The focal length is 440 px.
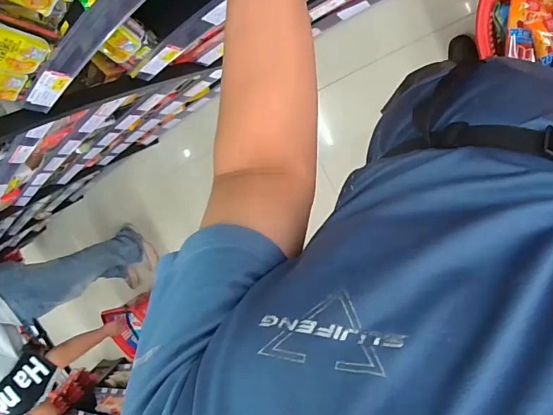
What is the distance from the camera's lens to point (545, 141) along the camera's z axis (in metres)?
0.276

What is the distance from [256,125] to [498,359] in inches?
9.21

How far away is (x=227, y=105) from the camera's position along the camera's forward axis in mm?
339

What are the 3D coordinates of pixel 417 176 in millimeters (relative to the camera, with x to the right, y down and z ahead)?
(102, -22, 302)

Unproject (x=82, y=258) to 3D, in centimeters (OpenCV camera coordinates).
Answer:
(-82.9, 22.6, 169.0)

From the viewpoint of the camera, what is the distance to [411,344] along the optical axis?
0.193 metres

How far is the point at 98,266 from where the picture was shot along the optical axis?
1.817m

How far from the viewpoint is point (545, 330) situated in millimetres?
184

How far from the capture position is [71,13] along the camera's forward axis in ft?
1.532

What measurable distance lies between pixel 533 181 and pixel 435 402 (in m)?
0.171

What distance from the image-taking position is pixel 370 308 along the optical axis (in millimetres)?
213

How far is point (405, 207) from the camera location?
27.4 cm

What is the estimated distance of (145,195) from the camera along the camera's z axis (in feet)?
7.521

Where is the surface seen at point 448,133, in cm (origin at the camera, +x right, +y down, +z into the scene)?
(13.9, -6.0, 33.0)
